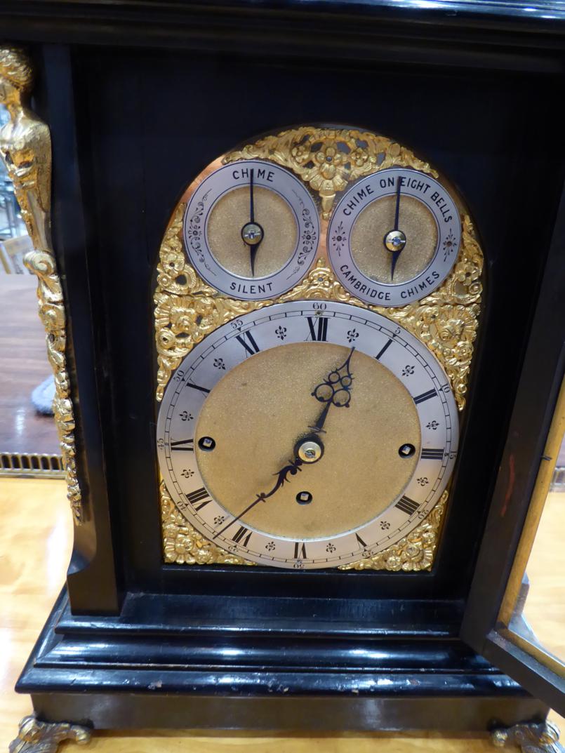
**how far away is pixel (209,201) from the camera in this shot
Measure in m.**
About 0.464 metres.

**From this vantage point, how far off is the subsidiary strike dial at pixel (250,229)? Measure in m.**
About 0.468 metres.

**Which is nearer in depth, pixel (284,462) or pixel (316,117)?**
Pixel (316,117).

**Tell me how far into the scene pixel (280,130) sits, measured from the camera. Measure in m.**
About 0.455 metres.

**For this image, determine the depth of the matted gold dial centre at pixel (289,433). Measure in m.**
About 0.517 metres.

